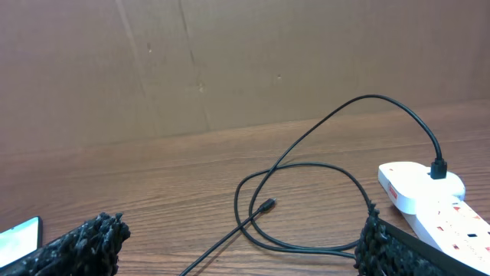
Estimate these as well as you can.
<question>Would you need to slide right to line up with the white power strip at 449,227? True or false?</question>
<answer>True.</answer>
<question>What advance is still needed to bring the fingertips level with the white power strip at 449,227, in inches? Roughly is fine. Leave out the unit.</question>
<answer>5</answer>
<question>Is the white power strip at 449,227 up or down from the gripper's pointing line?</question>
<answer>down</answer>
